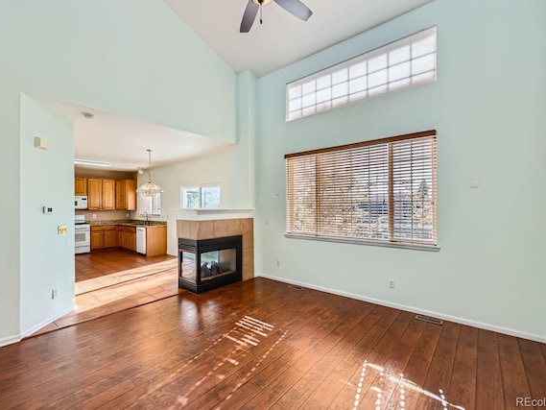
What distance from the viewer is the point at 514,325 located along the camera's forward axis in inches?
110

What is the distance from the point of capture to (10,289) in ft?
8.61

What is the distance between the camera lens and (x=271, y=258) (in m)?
4.97

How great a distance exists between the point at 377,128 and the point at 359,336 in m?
2.72

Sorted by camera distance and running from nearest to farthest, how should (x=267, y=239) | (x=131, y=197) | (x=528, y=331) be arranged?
1. (x=528, y=331)
2. (x=267, y=239)
3. (x=131, y=197)

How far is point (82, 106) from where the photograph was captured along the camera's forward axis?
3054 millimetres

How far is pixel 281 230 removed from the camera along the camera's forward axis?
4771 millimetres

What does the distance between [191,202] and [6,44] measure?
461cm

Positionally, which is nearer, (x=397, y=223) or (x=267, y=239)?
(x=397, y=223)

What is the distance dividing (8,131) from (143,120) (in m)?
1.43

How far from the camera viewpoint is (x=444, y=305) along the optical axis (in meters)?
3.18

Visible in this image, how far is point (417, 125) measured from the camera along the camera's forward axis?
3337 mm

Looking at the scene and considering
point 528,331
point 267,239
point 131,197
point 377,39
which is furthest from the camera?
point 131,197

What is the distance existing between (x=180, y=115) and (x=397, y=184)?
3.44 metres

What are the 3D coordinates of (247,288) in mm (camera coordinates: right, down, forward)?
(-449, 1441, 4417)

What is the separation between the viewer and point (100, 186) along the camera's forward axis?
8002 mm

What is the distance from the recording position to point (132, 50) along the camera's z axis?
351 centimetres

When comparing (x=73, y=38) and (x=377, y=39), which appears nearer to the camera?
(x=73, y=38)

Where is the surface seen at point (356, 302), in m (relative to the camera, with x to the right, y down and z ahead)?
(1.21, 1.43, 3.74)

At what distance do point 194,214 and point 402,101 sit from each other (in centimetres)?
351

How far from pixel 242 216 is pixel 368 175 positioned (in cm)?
243

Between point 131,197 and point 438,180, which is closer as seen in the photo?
point 438,180

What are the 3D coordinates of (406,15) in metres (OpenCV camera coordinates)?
(1.78, -2.53, 3.45)
